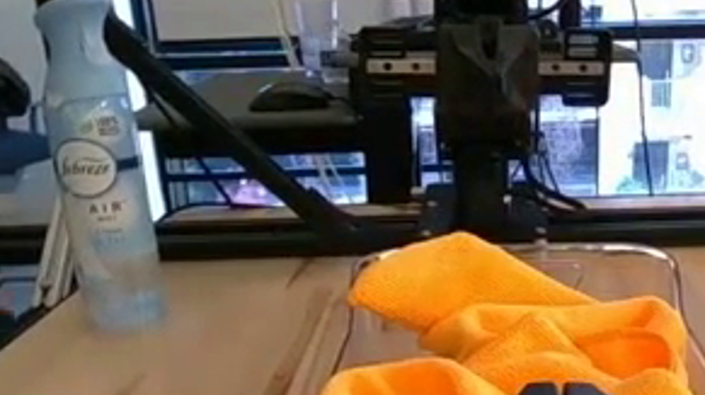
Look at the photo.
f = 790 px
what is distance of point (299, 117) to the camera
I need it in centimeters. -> Depth: 113.3 cm.
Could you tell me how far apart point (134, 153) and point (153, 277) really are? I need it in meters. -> approx 0.094 m
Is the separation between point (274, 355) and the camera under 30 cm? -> nope
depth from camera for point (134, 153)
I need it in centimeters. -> I'd estimate 59.6 cm.
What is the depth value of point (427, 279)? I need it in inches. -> Depth: 16.0 in.
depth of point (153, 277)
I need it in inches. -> 24.5 in, roughly.
